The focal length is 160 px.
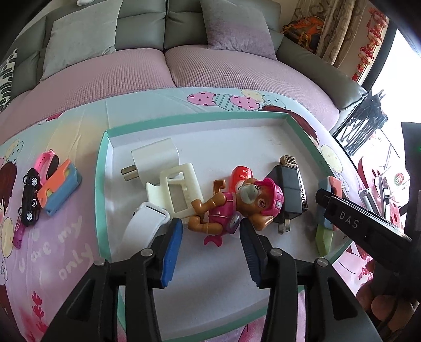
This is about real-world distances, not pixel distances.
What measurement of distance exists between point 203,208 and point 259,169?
0.368 feet

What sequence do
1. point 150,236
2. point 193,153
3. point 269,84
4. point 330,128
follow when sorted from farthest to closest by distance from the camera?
point 330,128 → point 269,84 → point 193,153 → point 150,236

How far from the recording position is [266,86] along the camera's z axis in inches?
15.80

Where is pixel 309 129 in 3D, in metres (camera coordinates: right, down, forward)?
(0.209, -0.109, 0.279)

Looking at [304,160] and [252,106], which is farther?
[252,106]

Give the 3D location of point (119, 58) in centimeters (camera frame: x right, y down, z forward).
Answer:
(-33.0, -44.7, 39.1)

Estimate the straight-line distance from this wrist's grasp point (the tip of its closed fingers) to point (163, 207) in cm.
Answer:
4.1

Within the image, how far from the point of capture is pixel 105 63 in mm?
355

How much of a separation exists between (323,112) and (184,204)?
724mm

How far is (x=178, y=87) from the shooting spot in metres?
0.37

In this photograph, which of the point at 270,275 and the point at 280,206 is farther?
the point at 280,206

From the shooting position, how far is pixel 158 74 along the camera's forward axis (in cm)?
35.2

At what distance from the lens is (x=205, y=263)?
136 millimetres

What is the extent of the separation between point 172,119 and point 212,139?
0.06m

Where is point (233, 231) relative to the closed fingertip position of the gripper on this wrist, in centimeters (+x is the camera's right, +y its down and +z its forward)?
(1.8, 0.3, -1.3)

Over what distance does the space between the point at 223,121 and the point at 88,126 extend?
217 millimetres

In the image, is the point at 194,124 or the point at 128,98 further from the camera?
the point at 128,98

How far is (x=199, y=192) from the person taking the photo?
138mm

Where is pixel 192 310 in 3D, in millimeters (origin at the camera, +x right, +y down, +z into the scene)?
(-15, 117, 111)

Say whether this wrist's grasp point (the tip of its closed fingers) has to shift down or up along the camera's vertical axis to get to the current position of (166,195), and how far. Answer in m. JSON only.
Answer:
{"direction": "up", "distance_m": 0.022}

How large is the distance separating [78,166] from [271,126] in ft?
1.00

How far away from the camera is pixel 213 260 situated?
0.453 feet

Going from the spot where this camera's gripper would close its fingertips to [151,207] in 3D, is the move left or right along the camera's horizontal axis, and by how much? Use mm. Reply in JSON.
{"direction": "left", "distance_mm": 43}

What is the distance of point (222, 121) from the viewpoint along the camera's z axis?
0.713ft

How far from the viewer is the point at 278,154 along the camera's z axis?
0.22 metres

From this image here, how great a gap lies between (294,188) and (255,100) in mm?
236

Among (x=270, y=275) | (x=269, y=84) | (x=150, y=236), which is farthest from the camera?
(x=269, y=84)
